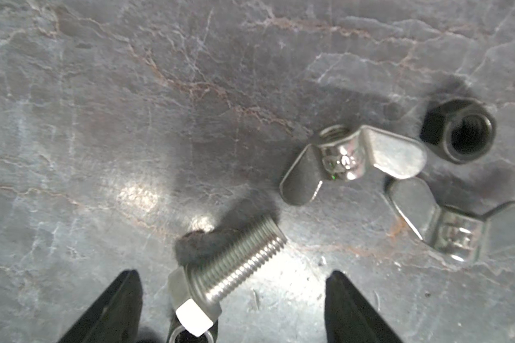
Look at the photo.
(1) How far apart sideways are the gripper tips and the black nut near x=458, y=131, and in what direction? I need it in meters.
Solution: Right 0.091 metres.
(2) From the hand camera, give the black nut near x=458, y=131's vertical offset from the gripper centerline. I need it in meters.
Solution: Up 0.039 metres.
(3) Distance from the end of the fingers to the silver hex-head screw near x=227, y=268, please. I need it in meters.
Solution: Around 0.019 metres.
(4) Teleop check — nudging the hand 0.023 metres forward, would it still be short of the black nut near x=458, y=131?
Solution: Yes.
